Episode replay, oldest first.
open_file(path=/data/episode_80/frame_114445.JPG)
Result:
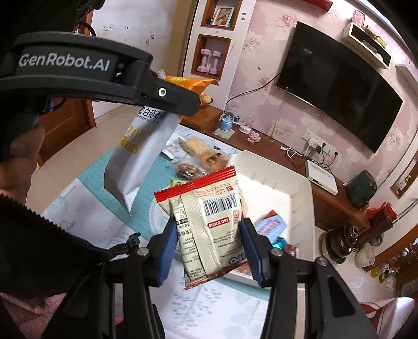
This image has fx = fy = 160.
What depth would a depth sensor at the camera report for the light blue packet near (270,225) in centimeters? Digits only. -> 33.1
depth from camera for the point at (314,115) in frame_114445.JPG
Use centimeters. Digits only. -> 101.5
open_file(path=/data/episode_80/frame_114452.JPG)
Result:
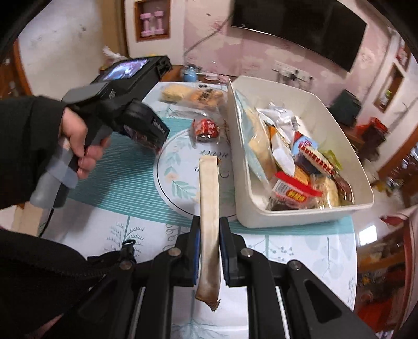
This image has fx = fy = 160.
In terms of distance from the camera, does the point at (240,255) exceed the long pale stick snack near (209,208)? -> No.
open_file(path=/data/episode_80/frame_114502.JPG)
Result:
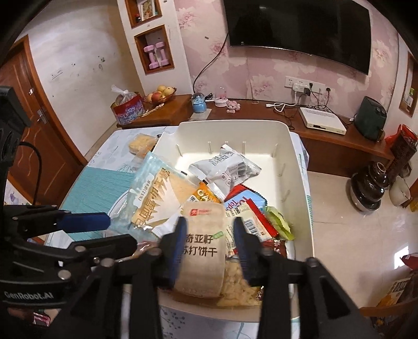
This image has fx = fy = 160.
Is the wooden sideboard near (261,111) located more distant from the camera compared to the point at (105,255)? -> Yes.
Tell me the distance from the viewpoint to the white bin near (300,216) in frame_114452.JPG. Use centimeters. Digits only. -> 16.0
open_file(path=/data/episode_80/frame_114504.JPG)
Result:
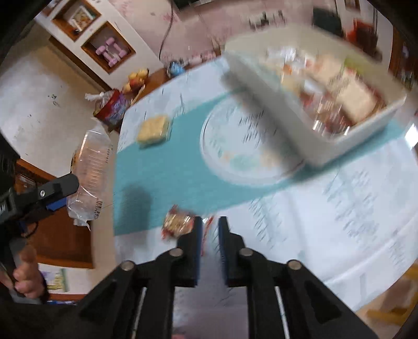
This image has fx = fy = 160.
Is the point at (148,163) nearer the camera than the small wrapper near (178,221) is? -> No.
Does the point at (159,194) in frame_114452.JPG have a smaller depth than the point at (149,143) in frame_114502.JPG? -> Yes.
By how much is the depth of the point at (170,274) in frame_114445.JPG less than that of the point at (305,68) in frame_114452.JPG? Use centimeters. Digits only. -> 65.2
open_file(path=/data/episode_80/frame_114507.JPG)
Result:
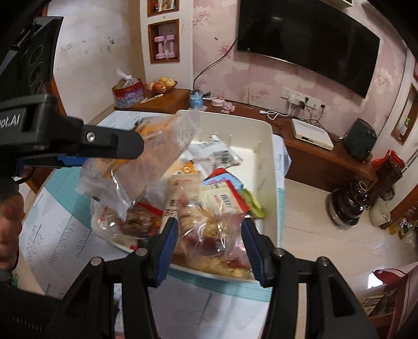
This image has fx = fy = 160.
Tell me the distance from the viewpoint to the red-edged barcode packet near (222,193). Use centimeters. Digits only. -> 22.8
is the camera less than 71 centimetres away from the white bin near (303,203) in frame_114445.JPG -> Yes.
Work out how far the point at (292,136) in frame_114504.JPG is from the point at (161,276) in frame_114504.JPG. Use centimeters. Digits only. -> 20.3
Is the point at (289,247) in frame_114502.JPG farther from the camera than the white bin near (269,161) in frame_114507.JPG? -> No.
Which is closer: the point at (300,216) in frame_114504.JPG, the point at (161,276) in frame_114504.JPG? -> point at (161,276) in frame_114504.JPG
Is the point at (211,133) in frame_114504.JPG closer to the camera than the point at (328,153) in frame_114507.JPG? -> Yes.
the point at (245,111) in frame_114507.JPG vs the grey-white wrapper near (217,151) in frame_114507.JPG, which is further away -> point at (245,111) in frame_114507.JPG
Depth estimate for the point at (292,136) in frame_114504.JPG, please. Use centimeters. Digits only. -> 18.2
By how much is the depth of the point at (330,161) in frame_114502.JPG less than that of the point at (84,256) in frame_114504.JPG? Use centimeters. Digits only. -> 28.2
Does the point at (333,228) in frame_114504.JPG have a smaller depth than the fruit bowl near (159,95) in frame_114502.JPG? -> Yes.
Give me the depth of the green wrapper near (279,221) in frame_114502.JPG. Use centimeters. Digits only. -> 18.3
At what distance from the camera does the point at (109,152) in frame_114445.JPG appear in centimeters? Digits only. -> 44.1
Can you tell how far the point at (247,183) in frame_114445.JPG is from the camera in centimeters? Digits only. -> 45.9
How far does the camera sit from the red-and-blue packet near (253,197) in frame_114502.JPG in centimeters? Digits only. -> 23.7
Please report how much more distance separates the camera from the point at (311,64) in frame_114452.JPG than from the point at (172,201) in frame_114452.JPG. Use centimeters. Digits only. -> 62.5
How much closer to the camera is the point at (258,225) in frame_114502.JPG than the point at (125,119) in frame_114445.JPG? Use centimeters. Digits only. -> 158.2
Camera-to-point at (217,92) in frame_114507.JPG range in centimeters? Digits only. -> 116.9
